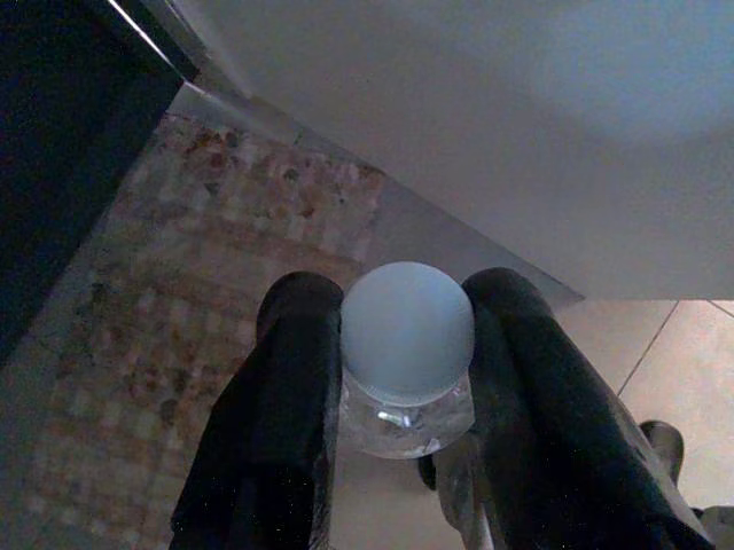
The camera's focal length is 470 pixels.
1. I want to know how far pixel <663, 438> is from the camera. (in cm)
61.1 cm
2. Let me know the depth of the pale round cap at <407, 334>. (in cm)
8.6 cm
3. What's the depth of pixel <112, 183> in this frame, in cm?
68.2 cm
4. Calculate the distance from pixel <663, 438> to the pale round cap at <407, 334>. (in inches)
26.8 in
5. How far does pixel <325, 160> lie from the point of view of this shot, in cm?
67.8 cm
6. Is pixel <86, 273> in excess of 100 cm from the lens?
no
